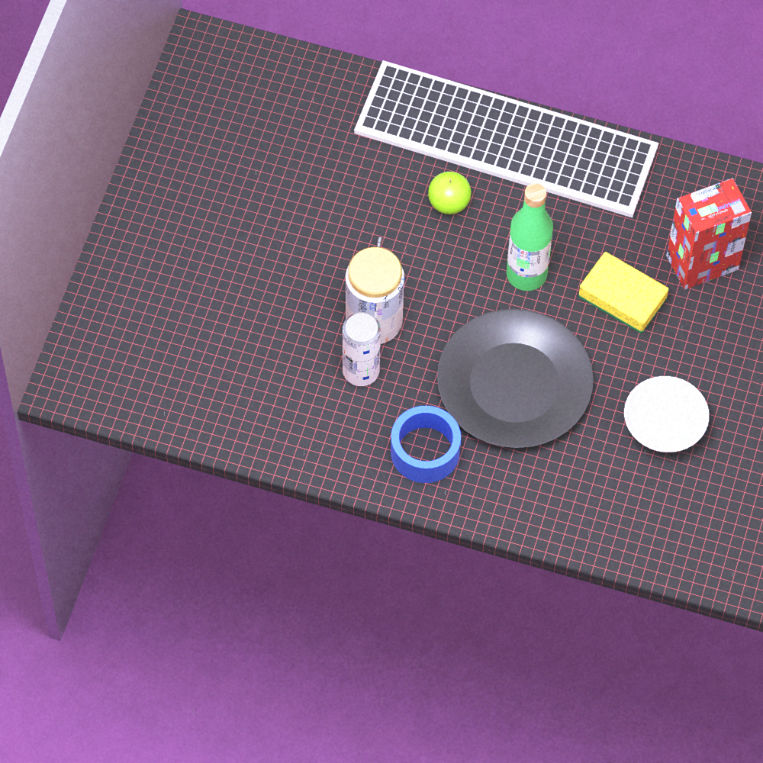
Kindly provide the distance between the plate at pixel (515, 378) and the box at pixel (708, 233). Give it in metres. Just the number.
Answer:
0.34
The jar at pixel (376, 288) to the bottle at pixel (530, 241), how far, in metres? Just the number.
Answer:
0.23
Distance of pixel (611, 610) relative to pixel (550, 100), in metres? Just the number.
Answer:
1.00
Distance of pixel (94, 578) relative to pixel (517, 186), in metres? Just the number.
Answer:
1.10
